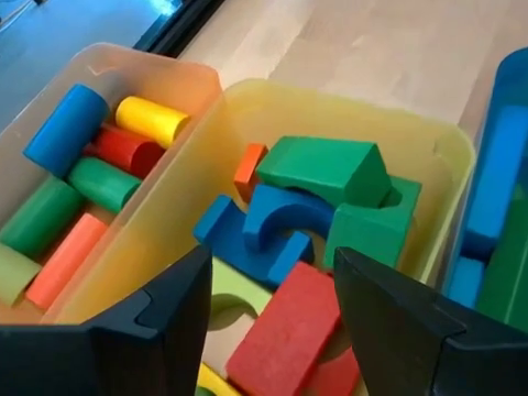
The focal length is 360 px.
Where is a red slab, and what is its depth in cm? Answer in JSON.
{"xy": [284, 329], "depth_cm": 15.3}
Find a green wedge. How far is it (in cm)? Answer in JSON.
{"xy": [323, 165], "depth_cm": 17.2}
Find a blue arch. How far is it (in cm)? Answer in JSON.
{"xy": [261, 224], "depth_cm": 18.4}
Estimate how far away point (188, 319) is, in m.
0.076
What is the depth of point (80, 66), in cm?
25.9
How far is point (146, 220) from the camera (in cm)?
18.0
